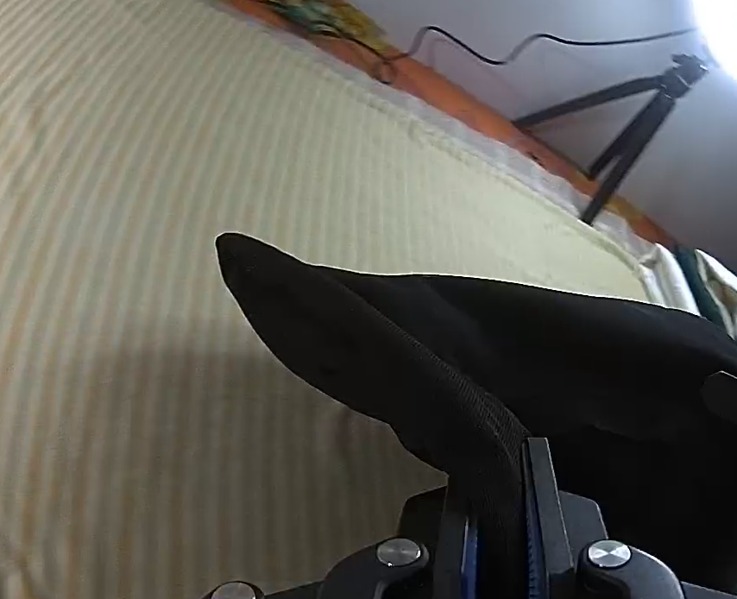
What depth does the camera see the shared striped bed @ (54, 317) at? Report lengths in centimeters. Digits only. 18.3
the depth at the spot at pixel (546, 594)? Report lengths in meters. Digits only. 0.066
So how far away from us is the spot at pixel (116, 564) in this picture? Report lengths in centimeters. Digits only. 15.0
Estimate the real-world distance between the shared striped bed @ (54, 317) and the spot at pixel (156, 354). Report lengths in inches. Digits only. 1.8
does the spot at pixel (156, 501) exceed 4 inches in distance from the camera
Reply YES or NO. YES
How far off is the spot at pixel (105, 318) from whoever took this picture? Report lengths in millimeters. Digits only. 195
